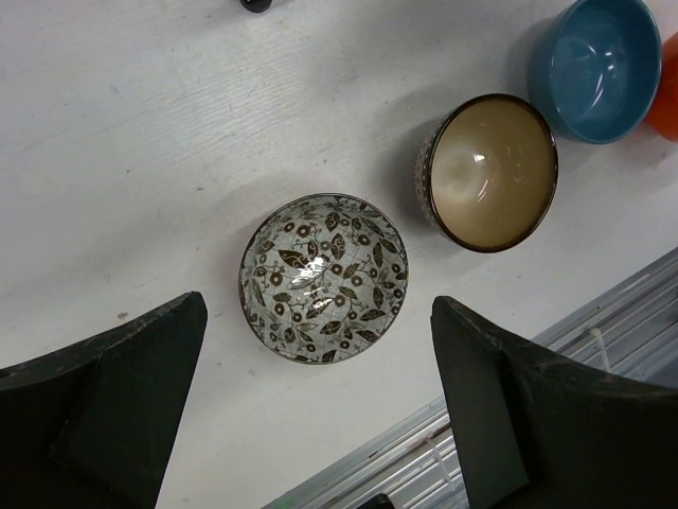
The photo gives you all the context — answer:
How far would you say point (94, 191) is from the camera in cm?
27.6

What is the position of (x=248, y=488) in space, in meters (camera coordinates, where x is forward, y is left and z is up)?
(0.351, 0.070, -0.195)

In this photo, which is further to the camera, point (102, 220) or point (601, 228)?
point (601, 228)

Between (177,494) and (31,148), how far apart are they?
0.911 ft

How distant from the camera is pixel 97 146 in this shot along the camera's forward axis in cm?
27.2

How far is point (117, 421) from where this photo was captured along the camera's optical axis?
92 mm

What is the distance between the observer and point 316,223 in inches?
12.10

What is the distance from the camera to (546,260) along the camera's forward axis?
15.79 inches

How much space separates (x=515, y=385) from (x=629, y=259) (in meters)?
0.451

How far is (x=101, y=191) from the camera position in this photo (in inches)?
10.90

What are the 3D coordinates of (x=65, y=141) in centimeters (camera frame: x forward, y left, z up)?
(26.6, 17.2, 7.6)

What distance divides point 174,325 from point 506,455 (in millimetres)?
94

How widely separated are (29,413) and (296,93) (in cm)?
27.9

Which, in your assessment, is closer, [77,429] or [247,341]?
[77,429]

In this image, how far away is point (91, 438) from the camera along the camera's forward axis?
3.24 inches

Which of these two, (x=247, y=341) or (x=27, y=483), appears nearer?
(x=27, y=483)

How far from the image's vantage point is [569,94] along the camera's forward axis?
36.5 cm

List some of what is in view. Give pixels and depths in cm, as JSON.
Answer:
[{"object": "grey bowl", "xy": [323, 278], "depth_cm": 32.5}]
